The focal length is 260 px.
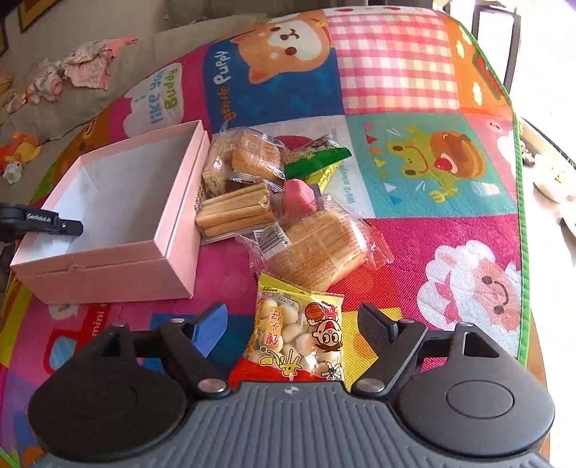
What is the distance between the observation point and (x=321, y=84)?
13.21 inches

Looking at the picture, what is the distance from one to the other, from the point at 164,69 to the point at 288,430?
51.7 centimetres

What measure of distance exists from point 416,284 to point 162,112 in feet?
1.390

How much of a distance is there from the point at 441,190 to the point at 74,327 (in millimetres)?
415

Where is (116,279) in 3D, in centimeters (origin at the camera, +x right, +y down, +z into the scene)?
(-13.6, 2.9, 17.6)

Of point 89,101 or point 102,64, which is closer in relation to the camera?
point 102,64

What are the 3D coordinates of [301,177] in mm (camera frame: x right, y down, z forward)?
(10, -66, 266)

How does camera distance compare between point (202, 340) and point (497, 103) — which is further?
point (497, 103)

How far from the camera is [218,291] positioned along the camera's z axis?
0.691 ft

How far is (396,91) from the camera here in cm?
33.2

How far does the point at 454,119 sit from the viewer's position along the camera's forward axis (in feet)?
1.066

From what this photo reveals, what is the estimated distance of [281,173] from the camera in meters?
0.264

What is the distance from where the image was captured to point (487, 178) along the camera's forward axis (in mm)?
273

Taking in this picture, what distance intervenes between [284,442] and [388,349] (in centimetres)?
4.6

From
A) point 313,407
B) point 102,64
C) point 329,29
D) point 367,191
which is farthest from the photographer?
point 102,64

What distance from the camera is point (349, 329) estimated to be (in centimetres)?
18.2

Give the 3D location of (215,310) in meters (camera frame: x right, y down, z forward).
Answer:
(-0.034, 0.031, 0.116)

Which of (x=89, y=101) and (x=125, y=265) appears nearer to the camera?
(x=125, y=265)

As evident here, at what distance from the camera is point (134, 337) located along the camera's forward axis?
3.14 inches

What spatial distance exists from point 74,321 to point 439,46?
0.603 meters

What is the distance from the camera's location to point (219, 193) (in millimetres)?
261

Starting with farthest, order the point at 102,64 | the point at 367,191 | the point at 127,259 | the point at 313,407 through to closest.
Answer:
the point at 102,64 → the point at 367,191 → the point at 127,259 → the point at 313,407

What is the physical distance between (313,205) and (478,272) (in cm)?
16.4
